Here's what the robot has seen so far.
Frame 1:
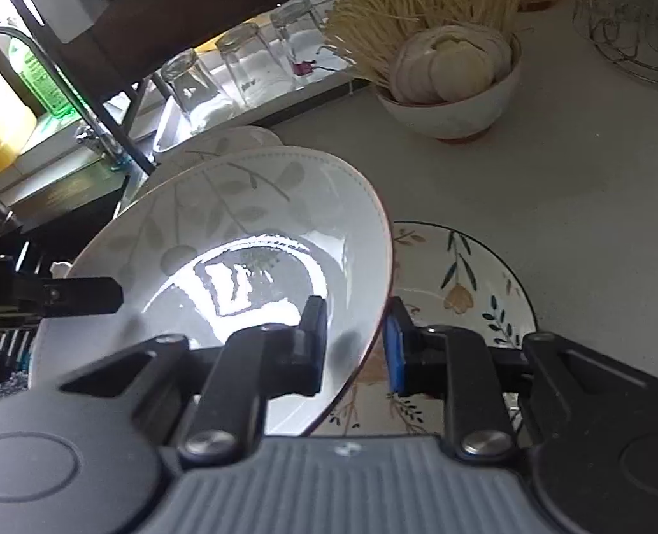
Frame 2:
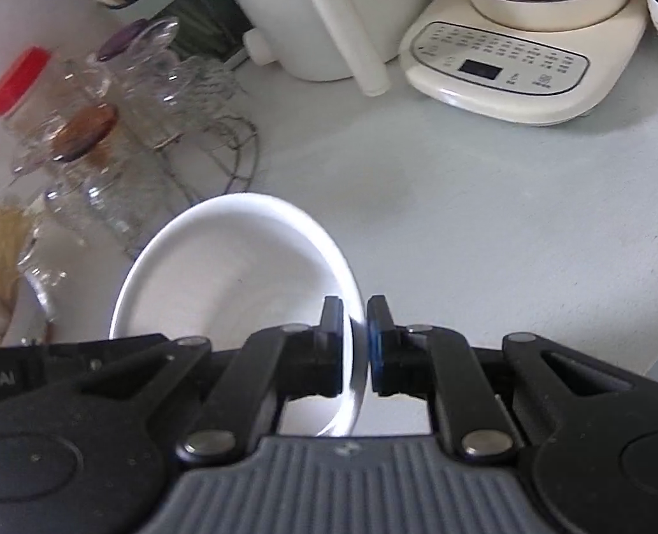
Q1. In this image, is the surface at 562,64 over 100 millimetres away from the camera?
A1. yes

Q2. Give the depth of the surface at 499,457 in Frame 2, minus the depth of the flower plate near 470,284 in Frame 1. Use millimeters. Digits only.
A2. -212

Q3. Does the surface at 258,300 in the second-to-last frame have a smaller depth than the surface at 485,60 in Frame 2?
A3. yes

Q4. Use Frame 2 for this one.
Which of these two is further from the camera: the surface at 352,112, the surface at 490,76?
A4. surface at 352,112

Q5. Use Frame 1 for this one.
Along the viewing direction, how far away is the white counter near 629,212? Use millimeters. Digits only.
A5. 259

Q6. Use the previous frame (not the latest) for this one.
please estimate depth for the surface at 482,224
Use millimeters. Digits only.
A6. 304

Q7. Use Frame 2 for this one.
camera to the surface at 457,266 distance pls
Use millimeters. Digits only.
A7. 274

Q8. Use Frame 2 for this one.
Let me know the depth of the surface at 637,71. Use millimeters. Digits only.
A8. 272

